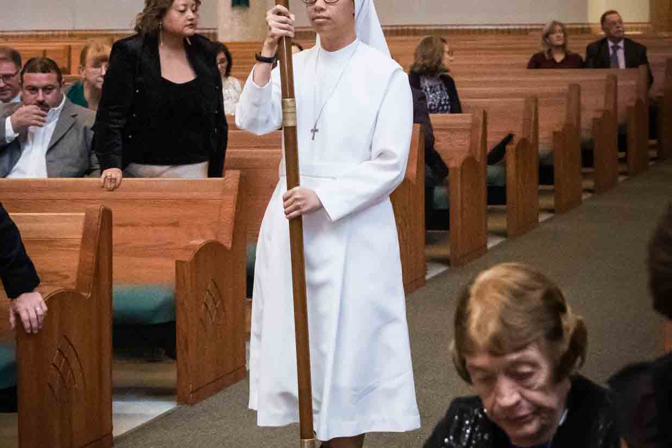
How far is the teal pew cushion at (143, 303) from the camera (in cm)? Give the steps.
Opposite edges: (112, 305), (175, 305)
Actual span ≈ 22.8 cm
Apparent span = 175 − 112 = 63 px
Focal length ≈ 1420 px
Distance = focal length × actual span ÷ apparent span = 1420 × 22.8 ÷ 63 = 513.9 cm
